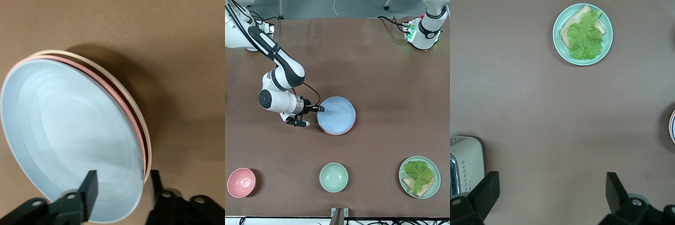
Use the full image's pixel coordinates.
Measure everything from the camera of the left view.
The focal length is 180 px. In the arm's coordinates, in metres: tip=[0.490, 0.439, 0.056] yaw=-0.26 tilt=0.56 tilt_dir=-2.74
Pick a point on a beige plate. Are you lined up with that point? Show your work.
Beige plate: at (111, 78)
Where the gripper would land: (136, 160)
Error right in the image ≈ -0.024 m
Error up in the image ≈ 0.083 m
Image right, in the arm's axes = (cos(yaw), sin(yaw)) = (cos(-0.26), sin(-0.26)) = (0.966, -0.257)
Image up, in the arm's axes = (-sin(yaw), cos(yaw)) = (0.257, 0.966)
Move = error right · image right + error up · image up = -0.024 · (0.966, -0.257) + 0.083 · (0.257, 0.966) = (-0.002, 0.086) m
Goal = tip + move = (0.490, 0.439) + (-0.002, 0.086) = (0.488, 0.525) m
Length of the move = √((-0.002)² + 0.086²) = 0.086 m
Lined up (within 0.02 m)? 0.086 ≥ 0.02, so no
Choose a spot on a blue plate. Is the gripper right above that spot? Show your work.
Blue plate: at (69, 141)
Where the gripper would land: (136, 160)
Error right in the image ≈ -0.095 m
Error up in the image ≈ -0.006 m, ignoring height (the point only appears above the landing spot because of the viewpoint)
Image right, in the arm's axes = (cos(yaw), sin(yaw)) = (cos(-0.26), sin(-0.26)) = (0.966, -0.257)
Image up, in the arm's axes = (-sin(yaw), cos(yaw)) = (0.257, 0.966)
Move = error right · image right + error up · image up = -0.095 · (0.966, -0.257) + (-0.006) · (0.257, 0.966) = (-0.093, 0.019) m
Goal = tip + move = (0.490, 0.439) + (-0.093, 0.019) = (0.397, 0.458) m
Length of the move = √((-0.093)² + 0.019²) = 0.095 m
Lined up (within 0.02 m)? 0.095 ≥ 0.02, so no
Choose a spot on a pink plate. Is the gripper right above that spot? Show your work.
Pink plate: at (89, 70)
Where the gripper would land: (136, 160)
Error right in the image ≈ -0.036 m
Error up in the image ≈ 0.092 m
Image right, in the arm's axes = (cos(yaw), sin(yaw)) = (cos(-0.26), sin(-0.26)) = (0.966, -0.257)
Image up, in the arm's axes = (-sin(yaw), cos(yaw)) = (0.257, 0.966)
Move = error right · image right + error up · image up = -0.036 · (0.966, -0.257) + 0.092 · (0.257, 0.966) = (-0.011, 0.098) m
Goal = tip + move = (0.490, 0.439) + (-0.011, 0.098) = (0.479, 0.537) m
Length of the move = √((-0.011)² + 0.098²) = 0.099 m
Lined up (within 0.02 m)? 0.099 ≥ 0.02, so no
